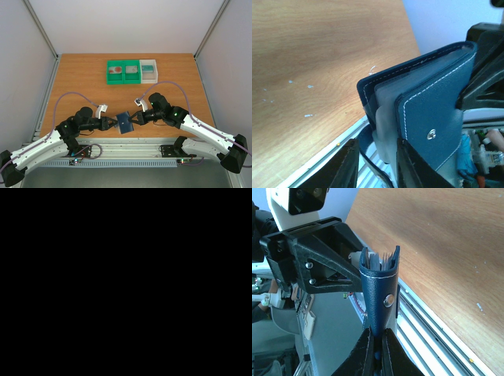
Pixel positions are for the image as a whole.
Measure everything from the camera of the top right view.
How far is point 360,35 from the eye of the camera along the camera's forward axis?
363 mm

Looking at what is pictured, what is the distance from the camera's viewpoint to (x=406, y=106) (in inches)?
3.22

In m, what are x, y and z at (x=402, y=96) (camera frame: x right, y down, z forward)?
(0.014, 0.002, 0.080)

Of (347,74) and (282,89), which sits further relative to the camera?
(347,74)

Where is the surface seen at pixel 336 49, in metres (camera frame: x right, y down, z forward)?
(-0.079, -0.085, 0.297)

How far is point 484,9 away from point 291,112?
2.245ft

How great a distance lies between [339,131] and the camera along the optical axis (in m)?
0.267

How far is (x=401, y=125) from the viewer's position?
0.087 metres

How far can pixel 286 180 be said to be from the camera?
0.192 m

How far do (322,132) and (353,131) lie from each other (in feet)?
0.215

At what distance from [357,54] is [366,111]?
264 mm

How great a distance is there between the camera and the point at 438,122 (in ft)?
0.366

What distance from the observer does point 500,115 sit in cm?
65.3

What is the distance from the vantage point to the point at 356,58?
1.105ft

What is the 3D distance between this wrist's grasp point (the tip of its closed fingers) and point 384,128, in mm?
12

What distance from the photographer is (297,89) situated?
224 mm

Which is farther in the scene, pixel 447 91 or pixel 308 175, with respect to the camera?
pixel 308 175

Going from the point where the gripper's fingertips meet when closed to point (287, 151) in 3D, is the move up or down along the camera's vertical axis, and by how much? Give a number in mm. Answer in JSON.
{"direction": "down", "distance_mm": 42}

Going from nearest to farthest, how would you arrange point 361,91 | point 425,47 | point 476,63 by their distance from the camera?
point 361,91, point 476,63, point 425,47

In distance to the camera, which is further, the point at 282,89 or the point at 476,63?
the point at 282,89

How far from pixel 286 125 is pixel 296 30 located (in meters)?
0.148

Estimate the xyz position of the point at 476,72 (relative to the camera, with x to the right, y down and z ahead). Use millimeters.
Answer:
(85, -18, 129)

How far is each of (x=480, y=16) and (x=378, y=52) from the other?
436 mm

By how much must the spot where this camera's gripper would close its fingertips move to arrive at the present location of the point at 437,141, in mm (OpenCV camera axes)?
(47, 5, 25)

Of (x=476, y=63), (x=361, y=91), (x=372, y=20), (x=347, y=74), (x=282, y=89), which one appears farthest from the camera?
(x=372, y=20)

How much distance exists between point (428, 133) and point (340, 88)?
0.688 feet

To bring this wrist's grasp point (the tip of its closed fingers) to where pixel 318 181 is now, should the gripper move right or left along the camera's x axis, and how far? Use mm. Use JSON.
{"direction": "left", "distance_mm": 20}
